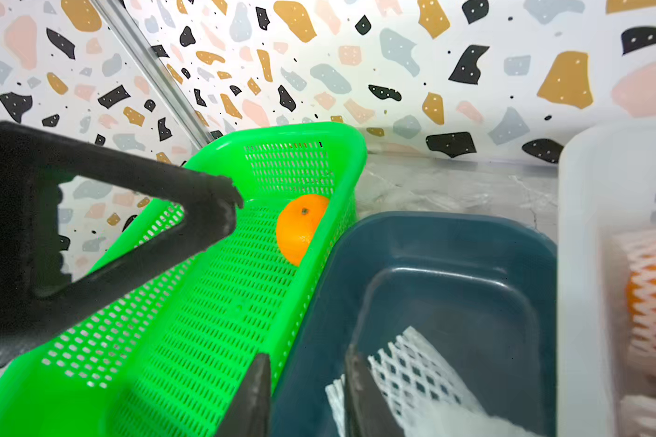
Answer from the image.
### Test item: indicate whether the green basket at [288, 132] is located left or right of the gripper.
left

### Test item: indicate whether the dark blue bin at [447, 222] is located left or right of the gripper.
right

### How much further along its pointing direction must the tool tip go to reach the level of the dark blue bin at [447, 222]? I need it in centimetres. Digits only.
14.8

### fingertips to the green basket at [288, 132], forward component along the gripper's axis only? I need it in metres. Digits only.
0.302

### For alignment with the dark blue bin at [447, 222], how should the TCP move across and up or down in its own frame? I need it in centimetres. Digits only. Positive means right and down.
(10.8, 4.3)

